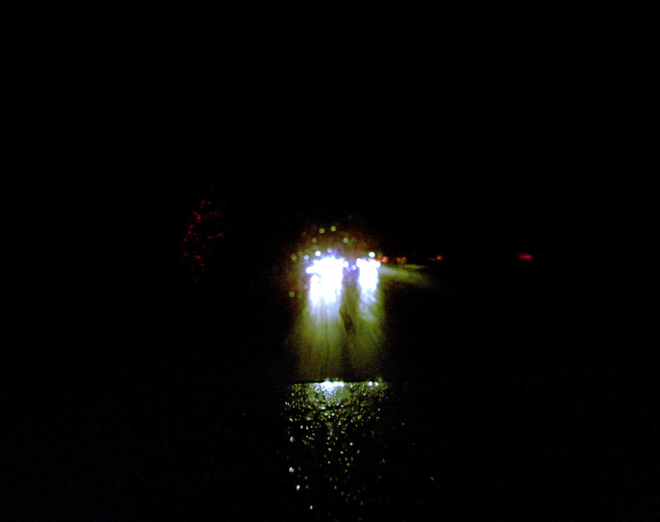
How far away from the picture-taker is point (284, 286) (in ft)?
50.8

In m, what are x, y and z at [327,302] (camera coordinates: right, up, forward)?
(-0.17, -1.53, 9.17)

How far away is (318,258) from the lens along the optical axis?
2894 centimetres

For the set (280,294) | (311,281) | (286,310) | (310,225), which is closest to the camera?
(286,310)

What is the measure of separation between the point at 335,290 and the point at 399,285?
13.5 feet

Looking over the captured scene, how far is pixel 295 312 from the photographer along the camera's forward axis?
7.67 meters

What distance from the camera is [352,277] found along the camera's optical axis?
2138 cm

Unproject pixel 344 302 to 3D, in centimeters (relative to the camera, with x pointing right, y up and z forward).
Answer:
(50, -152, 915)

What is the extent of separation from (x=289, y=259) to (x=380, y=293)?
3771 cm

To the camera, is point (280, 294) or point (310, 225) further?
point (310, 225)

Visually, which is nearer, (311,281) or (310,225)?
(311,281)

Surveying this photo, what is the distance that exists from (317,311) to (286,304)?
1.94m

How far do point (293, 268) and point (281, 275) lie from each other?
15847 mm

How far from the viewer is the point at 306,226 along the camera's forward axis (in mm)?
53073

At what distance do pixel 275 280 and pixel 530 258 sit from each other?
25.5m

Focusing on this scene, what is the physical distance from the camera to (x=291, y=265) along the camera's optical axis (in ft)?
157

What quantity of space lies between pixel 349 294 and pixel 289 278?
488 inches

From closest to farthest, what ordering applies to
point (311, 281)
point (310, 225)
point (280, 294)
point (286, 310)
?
point (286, 310), point (280, 294), point (311, 281), point (310, 225)

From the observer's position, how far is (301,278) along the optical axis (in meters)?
22.6

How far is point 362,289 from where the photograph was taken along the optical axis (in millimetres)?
12831

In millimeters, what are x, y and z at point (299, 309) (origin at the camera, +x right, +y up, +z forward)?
(-1127, -1619, 8139)

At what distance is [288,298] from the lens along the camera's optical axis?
10.6 metres
